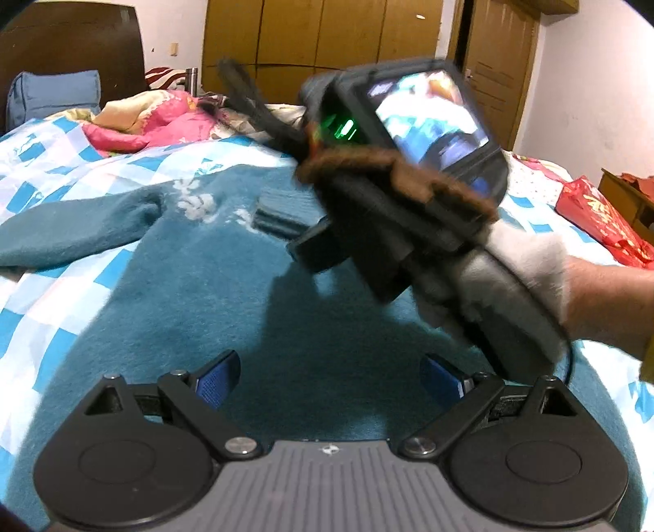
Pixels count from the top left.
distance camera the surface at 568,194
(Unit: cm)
around 50.5 centimeters
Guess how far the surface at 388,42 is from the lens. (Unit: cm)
around 159.0 centimeters
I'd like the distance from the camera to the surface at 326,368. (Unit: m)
around 0.183 meters
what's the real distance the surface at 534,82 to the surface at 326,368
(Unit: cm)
around 335.0 centimeters
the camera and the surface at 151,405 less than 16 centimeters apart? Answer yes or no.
yes
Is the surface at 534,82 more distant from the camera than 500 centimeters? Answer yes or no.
no
